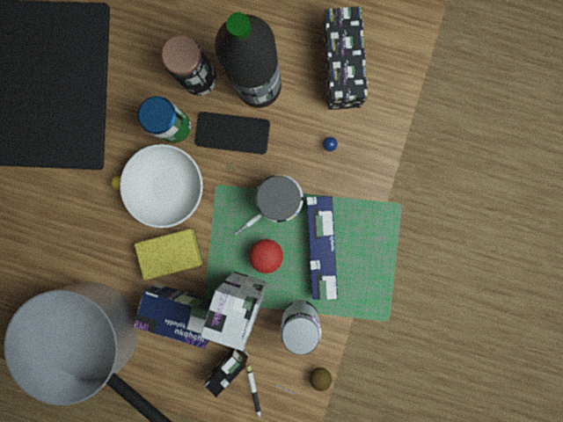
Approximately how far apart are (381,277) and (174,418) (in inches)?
51.36

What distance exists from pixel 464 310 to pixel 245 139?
50.34 inches

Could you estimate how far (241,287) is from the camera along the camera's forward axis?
30.85 inches

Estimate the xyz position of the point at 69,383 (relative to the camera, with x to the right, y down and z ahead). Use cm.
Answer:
(-40.2, 32.9, 89.7)

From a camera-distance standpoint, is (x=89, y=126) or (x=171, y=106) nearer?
(x=171, y=106)

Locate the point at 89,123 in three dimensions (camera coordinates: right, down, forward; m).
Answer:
(-0.373, -0.170, 0.915)

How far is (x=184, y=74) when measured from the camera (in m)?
0.775

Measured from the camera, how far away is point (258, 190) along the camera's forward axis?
2.686 feet

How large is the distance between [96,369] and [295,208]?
513 millimetres

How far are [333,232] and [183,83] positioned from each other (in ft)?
1.243

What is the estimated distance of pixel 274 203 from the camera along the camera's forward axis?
2.680 feet

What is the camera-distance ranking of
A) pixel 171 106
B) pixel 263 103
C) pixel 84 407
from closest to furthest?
pixel 171 106 → pixel 263 103 → pixel 84 407

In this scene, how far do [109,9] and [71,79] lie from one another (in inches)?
6.12

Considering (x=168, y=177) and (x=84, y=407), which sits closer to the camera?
(x=168, y=177)

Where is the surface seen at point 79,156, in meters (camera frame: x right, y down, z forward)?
(-0.392, -0.107, 0.917)

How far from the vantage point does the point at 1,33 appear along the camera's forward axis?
0.920 metres

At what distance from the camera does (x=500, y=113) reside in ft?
5.834

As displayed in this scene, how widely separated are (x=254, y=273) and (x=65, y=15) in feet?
2.038

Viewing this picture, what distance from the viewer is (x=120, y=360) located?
2.750 ft

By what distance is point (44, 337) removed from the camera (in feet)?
3.057

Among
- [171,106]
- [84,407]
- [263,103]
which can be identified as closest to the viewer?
[171,106]

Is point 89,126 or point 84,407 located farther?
point 84,407

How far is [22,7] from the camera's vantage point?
91.7 centimetres
